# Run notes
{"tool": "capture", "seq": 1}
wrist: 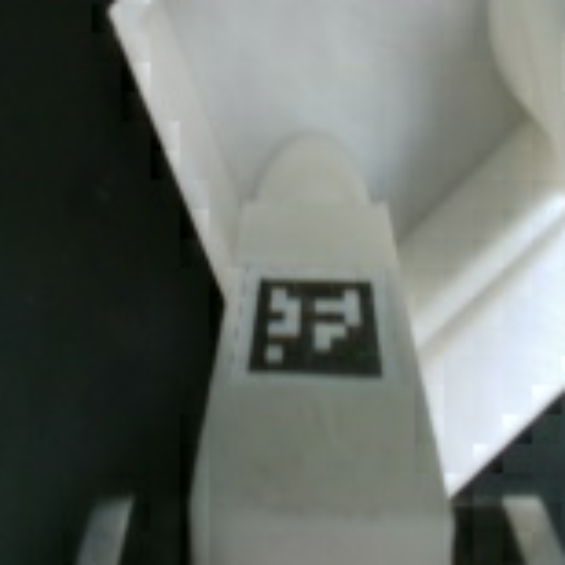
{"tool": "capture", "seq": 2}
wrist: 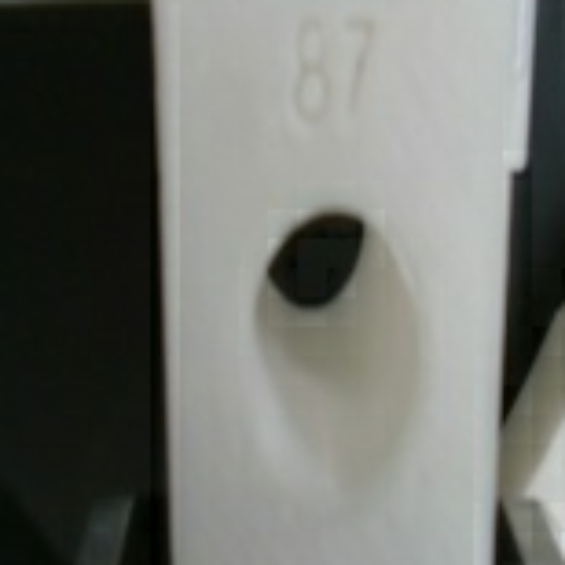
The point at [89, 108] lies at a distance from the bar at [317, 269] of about 0.09 meters.
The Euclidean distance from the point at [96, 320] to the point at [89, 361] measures 0.01 meters.
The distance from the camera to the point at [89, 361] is 0.23 meters.
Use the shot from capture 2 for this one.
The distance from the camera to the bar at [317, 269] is 0.23 meters.
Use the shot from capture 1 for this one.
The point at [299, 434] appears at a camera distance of 0.07 meters.
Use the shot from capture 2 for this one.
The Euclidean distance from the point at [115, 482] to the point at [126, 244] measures 0.06 meters.
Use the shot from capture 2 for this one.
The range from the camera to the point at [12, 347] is 0.23 meters.
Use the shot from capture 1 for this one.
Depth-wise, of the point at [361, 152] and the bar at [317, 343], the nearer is the bar at [317, 343].
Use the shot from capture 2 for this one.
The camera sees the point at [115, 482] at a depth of 0.24 meters.
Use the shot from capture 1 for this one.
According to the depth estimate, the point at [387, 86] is 0.15 meters from the camera.
